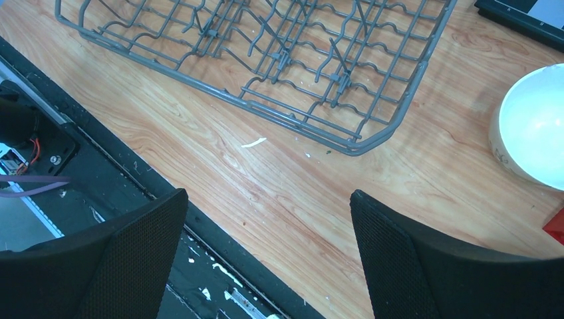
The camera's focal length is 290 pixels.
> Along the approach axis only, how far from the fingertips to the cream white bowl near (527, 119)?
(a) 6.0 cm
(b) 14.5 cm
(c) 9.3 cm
b
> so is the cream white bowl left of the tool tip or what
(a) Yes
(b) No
b
